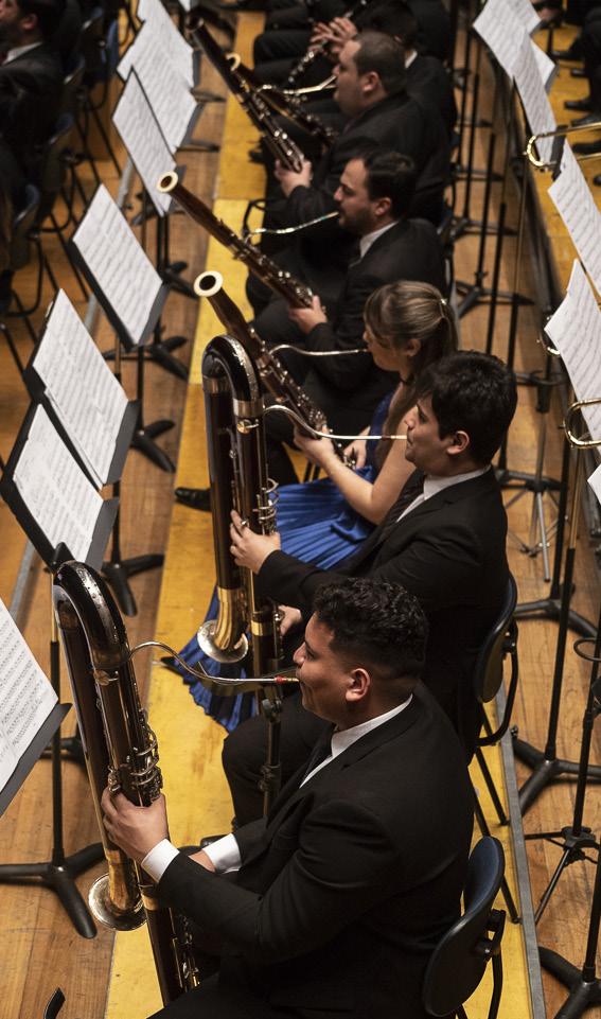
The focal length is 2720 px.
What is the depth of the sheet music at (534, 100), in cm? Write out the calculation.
Endpoints: (519, 43), (551, 159)
Physical size ≈ 33.9 cm
Size in pixels = √((551 - 519)² + (159 - 43)²) = 120 px
Depth = focal length · physical size / size in pixels = 2720 · 33.9 / 120 = 768.4 cm
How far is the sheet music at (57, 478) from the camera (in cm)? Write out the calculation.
Endpoints: (17, 439), (101, 564)
Physical size ≈ 29.2 cm
Size in pixels = √((101 - 17)² + (564 - 439)²) = 151 px
Depth = focal length · physical size / size in pixels = 2720 · 29.2 / 151 = 526.0 cm
